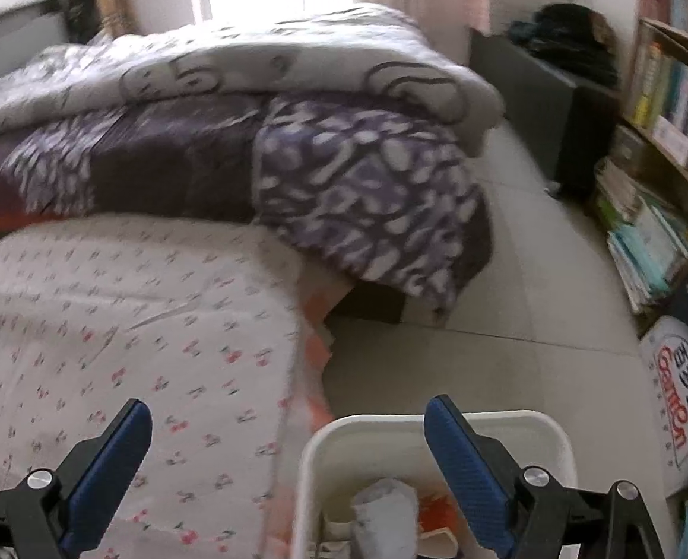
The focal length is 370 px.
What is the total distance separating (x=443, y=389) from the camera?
22.55 inches

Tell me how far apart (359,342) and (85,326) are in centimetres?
44.4

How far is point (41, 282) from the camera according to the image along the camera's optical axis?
333 mm

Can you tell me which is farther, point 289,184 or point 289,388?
point 289,184

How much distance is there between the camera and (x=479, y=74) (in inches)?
68.08

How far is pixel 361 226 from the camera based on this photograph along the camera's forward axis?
421 mm

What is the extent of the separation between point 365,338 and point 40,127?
0.825 meters

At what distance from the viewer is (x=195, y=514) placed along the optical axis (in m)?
0.198

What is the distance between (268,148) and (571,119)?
2.952ft

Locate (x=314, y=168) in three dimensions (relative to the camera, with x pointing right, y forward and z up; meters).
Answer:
(-0.031, 0.410, 0.128)

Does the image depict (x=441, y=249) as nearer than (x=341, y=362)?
Yes

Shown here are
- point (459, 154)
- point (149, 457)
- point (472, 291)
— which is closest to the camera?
point (149, 457)

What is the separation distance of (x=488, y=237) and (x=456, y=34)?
2045mm

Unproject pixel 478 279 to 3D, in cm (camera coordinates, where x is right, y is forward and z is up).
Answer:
(29.1, 75.6, 0.4)

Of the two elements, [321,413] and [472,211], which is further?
[472,211]

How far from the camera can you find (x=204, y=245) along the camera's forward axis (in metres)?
0.391

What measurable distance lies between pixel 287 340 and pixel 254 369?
0.143 feet

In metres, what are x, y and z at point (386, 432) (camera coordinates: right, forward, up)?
(0.036, 0.267, -0.117)

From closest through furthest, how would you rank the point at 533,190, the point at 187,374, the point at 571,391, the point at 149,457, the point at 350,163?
the point at 149,457
the point at 187,374
the point at 350,163
the point at 571,391
the point at 533,190

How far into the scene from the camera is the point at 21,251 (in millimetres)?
380

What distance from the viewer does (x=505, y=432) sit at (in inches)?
10.75

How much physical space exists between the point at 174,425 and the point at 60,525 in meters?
0.222

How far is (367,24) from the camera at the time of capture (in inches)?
41.26
